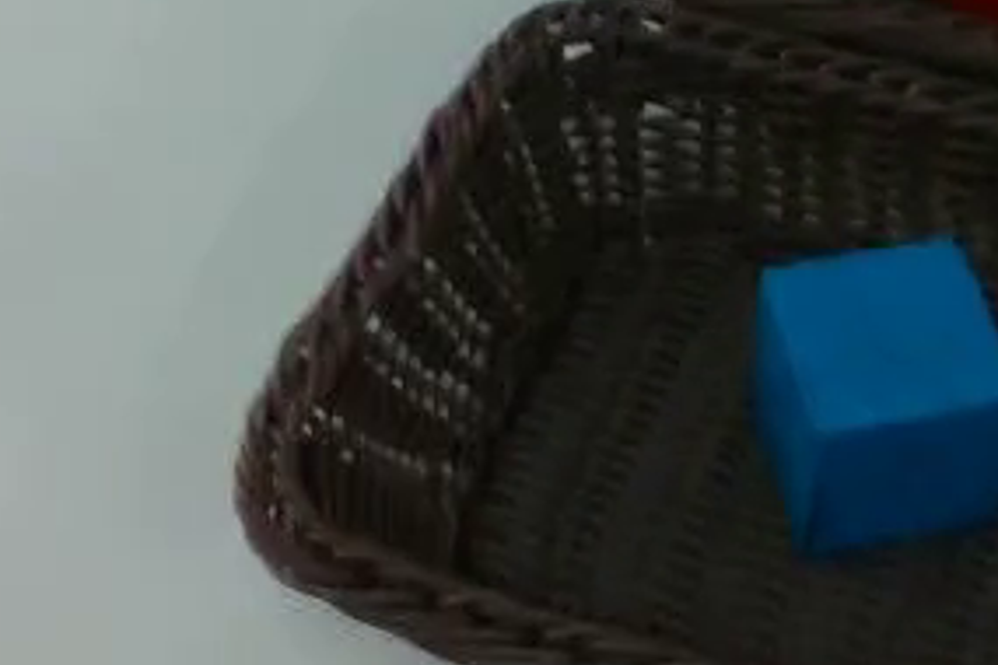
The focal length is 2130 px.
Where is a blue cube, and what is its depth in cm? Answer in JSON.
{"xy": [891, 400], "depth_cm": 47.7}
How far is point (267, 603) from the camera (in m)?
0.526
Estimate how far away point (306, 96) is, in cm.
64.2
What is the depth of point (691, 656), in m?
0.440
